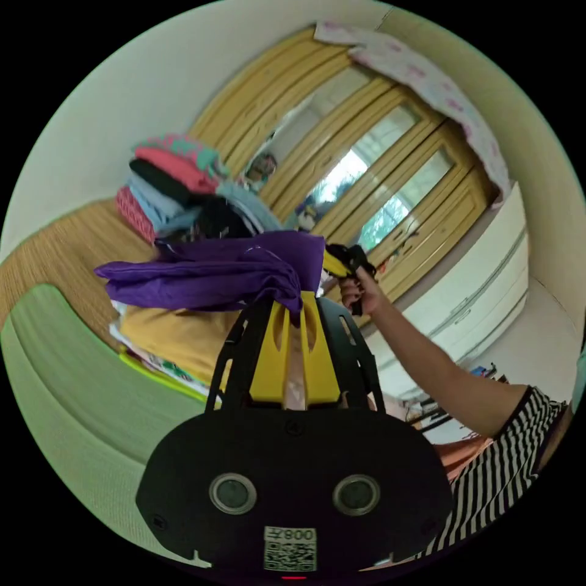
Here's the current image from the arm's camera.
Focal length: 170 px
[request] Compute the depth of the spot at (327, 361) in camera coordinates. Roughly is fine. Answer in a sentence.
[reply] The distance from the camera to the spot at (327, 361) comes out to 77mm.
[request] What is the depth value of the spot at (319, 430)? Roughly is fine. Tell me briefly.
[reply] The spot at (319, 430) sits 46mm from the camera.
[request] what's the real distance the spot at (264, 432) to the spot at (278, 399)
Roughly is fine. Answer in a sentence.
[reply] As the crow flies, the spot at (264, 432) to the spot at (278, 399) is 18mm.
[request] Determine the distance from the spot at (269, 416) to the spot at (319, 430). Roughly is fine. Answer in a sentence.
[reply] The spot at (319, 430) lies at a distance from the spot at (269, 416) of about 17mm.
